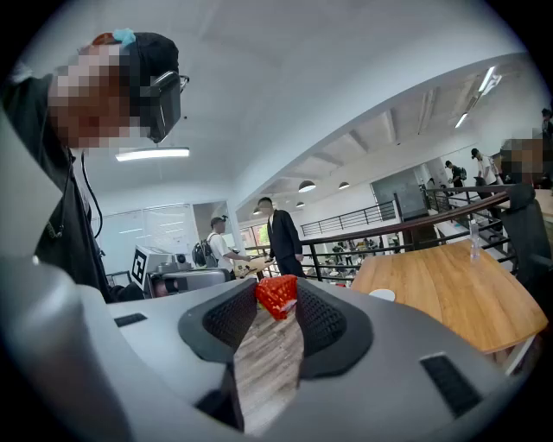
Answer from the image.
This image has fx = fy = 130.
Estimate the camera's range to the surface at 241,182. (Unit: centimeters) 267 cm.
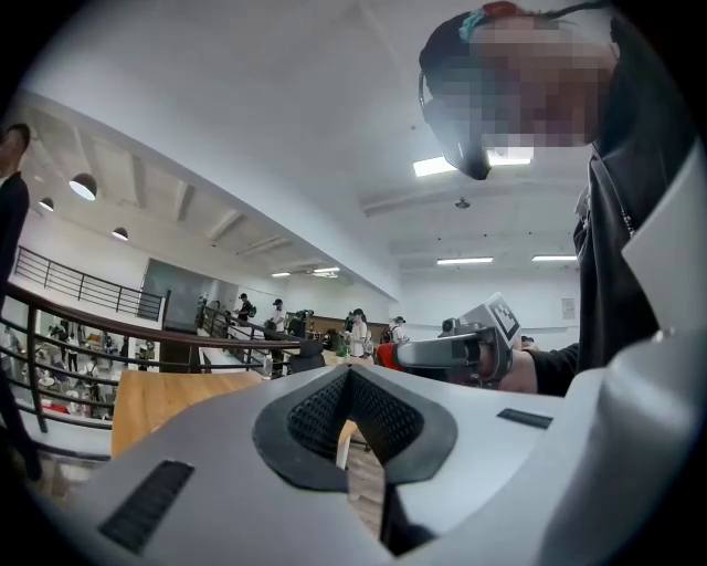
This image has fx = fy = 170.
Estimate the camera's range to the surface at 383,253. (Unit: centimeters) 328 cm.
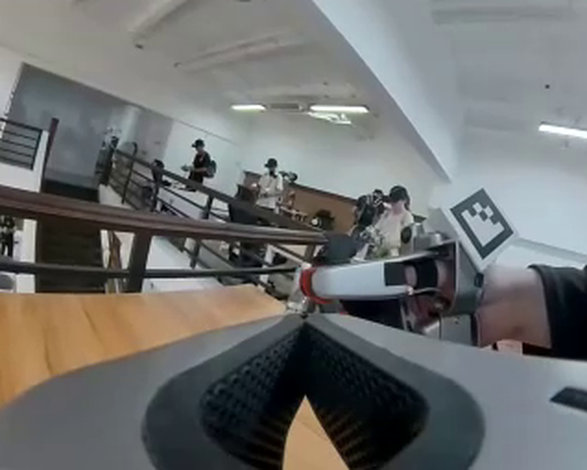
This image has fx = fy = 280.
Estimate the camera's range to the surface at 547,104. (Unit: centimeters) 234 cm.
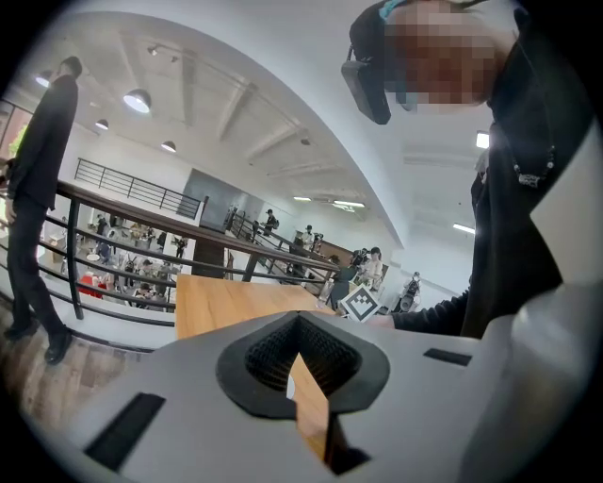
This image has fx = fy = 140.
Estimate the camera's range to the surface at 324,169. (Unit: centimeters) 361 cm.
